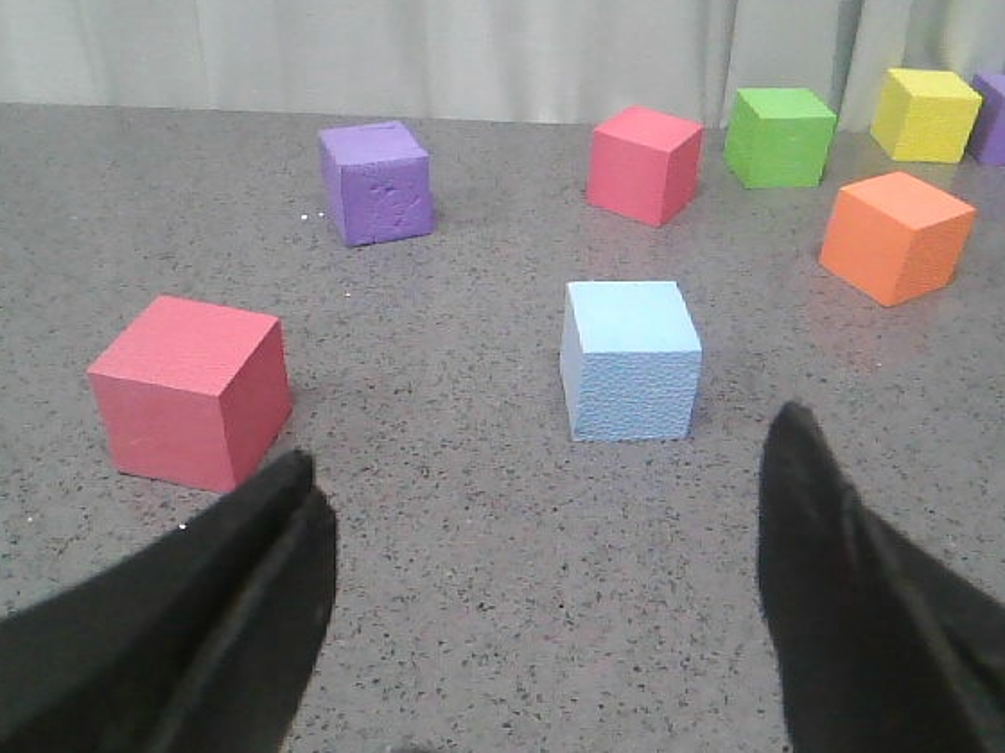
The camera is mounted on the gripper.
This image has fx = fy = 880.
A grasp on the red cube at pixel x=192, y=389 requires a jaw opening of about 9.1 cm.
